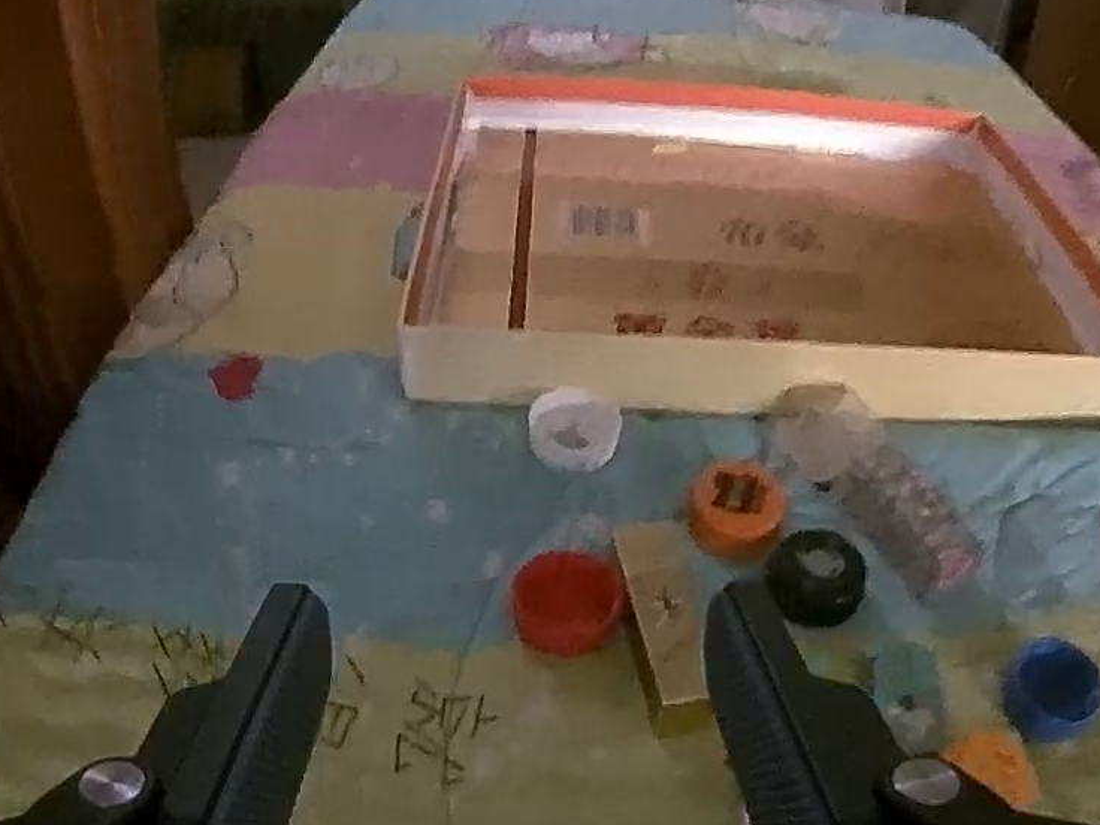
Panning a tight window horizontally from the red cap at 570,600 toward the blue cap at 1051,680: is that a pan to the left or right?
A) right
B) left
A
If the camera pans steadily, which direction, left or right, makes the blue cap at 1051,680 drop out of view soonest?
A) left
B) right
A
